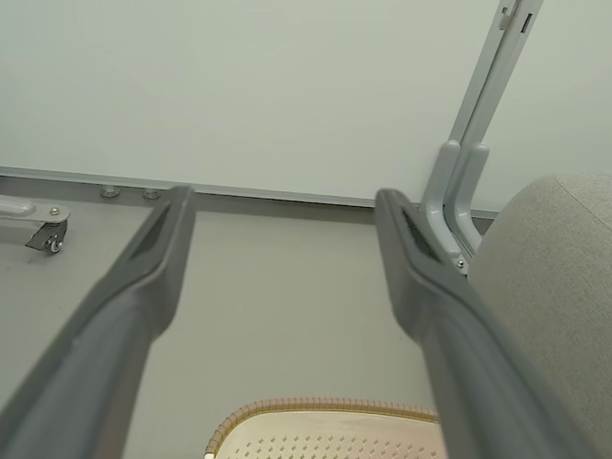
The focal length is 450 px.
> what is distance of the spot at pixel (124, 278) to the camera
Use m.
0.079
> what is distance of the spot at pixel (151, 53) to the camera
Use m.
0.716
> what is distance of the spot at pixel (248, 62) to the camera
Use m.
0.753
> what is distance of the spot at pixel (552, 147) to the camera
Use m.
0.958
> what is distance of the spot at pixel (589, 175) to the camera
Use m.
0.641
> what is distance of the spot at pixel (139, 34) to the camera
Use m.
0.693
